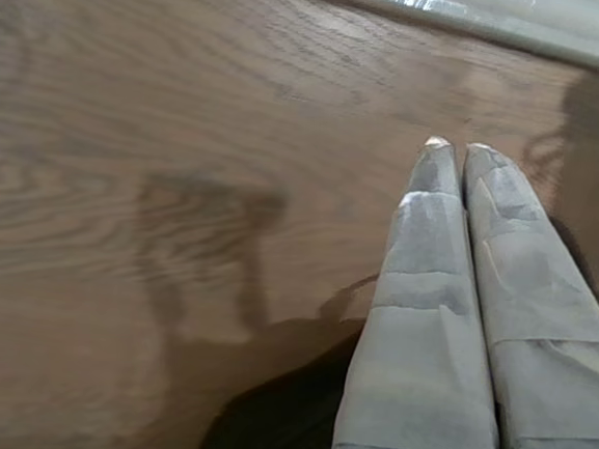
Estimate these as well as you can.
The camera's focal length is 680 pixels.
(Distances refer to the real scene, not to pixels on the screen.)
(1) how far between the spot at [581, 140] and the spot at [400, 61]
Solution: approx 26.7 cm
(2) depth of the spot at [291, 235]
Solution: It's roughly 81.7 cm from the lens.
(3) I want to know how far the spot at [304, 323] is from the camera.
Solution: The spot at [304, 323] sits about 86.8 cm away.
